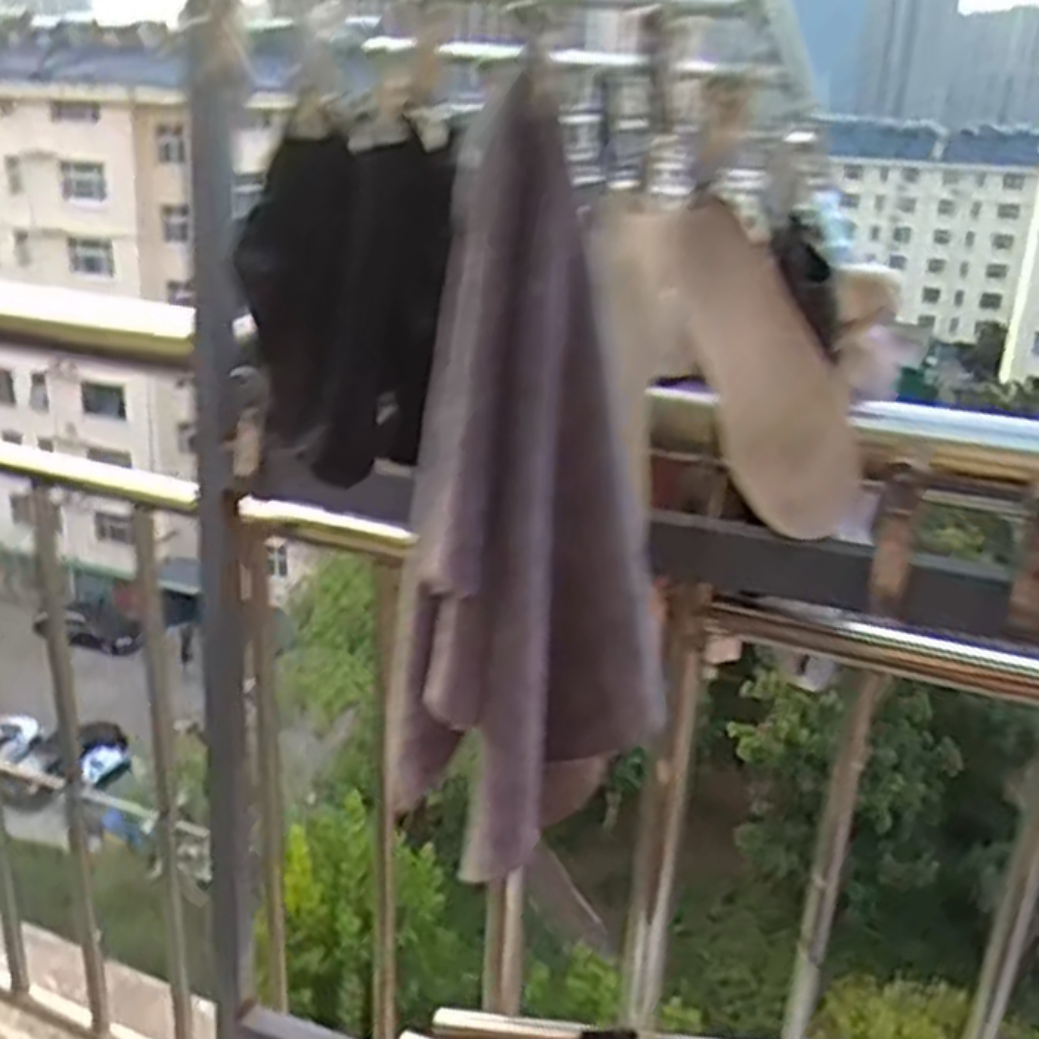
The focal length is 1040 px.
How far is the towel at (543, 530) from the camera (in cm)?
54.1
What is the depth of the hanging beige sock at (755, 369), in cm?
70.6
